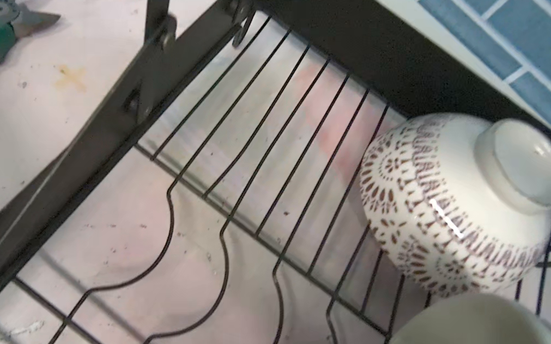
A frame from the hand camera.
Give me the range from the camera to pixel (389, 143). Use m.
0.247
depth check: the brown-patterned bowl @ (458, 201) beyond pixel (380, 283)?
no
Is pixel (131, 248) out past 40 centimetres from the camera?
no
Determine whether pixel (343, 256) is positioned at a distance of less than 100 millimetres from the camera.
no
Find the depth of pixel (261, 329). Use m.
0.205
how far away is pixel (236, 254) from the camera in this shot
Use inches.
8.6
